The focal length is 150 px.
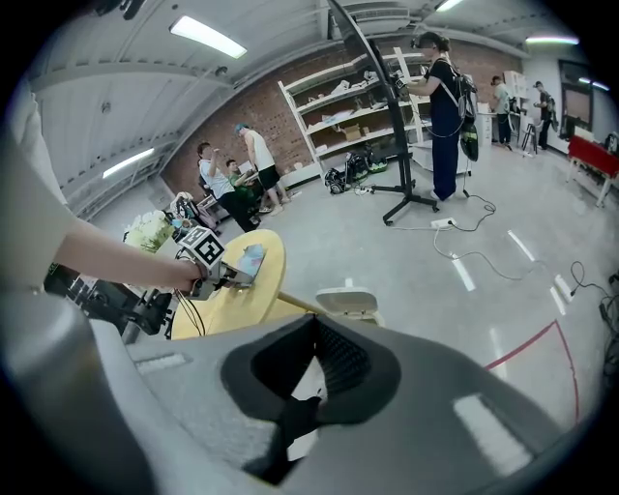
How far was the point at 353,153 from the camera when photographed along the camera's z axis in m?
2.27

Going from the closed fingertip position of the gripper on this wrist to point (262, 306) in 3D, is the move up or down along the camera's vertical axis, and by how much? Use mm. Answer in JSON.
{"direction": "down", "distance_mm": 101}

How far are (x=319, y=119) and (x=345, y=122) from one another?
0.52 meters

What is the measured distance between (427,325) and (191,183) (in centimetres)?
549.2

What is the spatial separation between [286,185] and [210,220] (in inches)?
79.69

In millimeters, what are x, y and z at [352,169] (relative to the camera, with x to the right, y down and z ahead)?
(584, -1107, 2035)

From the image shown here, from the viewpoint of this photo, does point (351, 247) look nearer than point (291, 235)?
Yes

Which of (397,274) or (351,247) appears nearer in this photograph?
(397,274)

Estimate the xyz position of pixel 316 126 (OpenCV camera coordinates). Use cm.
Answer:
(5.3, -204.3, 216.1)

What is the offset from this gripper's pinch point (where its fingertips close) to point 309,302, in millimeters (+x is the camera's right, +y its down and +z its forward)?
(-30, 415, 1005)

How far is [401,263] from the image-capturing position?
1.01 metres

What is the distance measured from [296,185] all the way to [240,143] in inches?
65.25

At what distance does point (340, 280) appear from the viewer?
3.724ft

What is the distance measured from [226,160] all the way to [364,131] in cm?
314.0

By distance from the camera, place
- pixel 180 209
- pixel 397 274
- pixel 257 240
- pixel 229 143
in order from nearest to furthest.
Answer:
pixel 257 240 → pixel 397 274 → pixel 180 209 → pixel 229 143

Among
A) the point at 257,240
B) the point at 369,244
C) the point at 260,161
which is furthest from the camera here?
the point at 260,161

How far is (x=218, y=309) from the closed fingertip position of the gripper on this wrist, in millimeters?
430

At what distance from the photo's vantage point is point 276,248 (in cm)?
48.0

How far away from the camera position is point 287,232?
2.02 meters

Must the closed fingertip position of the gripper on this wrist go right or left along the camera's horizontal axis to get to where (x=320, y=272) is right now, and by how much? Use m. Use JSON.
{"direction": "right", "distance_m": 0.069}

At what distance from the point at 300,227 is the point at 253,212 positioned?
1478 mm

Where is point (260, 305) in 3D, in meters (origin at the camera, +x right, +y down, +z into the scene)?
(-0.131, 0.153, 0.334)

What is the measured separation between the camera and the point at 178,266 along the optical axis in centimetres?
25.1

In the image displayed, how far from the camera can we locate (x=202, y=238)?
0.28 metres

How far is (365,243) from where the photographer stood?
4.281 feet

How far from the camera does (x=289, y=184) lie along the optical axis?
3.41m

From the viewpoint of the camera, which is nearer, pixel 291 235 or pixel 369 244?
pixel 369 244
